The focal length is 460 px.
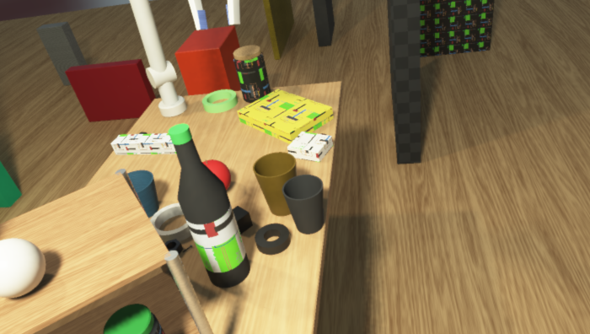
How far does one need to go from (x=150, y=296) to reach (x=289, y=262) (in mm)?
251

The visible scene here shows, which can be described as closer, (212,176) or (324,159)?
(212,176)

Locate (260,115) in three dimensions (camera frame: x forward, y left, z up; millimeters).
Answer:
(1234, 93, 136)

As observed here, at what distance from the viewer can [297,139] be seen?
1116mm

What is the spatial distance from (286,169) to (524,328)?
2.964 feet

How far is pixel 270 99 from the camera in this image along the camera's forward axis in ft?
4.273

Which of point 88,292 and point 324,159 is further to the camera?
point 324,159

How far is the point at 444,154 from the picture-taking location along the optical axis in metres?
2.067

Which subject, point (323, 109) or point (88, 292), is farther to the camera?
point (323, 109)

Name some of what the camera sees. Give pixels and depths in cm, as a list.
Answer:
- ball (11, 267): 49.9 cm
- jar (251, 72): 132.0 cm

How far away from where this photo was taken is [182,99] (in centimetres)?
140.7

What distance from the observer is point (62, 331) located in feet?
2.547

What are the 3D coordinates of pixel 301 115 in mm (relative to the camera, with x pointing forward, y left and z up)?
(1200, -16, 134)

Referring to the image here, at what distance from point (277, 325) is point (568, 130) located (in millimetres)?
1884

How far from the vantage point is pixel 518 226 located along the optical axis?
1.642 metres

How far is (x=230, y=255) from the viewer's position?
76.9cm

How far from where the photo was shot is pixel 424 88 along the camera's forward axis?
2604mm

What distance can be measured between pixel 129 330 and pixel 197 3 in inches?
23.15
